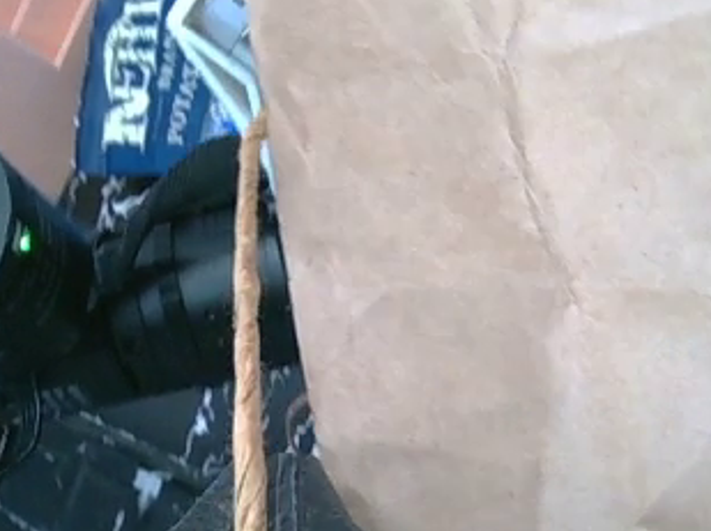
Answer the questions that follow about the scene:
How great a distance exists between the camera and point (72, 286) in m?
0.233

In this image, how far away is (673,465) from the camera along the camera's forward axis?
0.132 metres

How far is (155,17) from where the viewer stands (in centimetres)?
54.6

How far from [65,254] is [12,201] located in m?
0.027

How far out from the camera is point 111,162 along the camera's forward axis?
1.809 feet

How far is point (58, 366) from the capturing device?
252 millimetres

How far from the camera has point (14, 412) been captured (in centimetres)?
28.1

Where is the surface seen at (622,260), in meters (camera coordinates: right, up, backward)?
(0.042, 0.000, -0.146)

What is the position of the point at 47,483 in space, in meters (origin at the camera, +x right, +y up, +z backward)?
(-0.186, -0.132, -0.528)

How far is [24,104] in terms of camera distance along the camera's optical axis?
1.833 feet

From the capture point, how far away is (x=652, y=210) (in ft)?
0.491

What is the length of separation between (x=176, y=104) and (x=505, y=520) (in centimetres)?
44.0

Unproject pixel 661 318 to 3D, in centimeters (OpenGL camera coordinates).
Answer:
(4.7, -0.8, -14.1)

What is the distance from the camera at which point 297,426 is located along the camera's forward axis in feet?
1.443
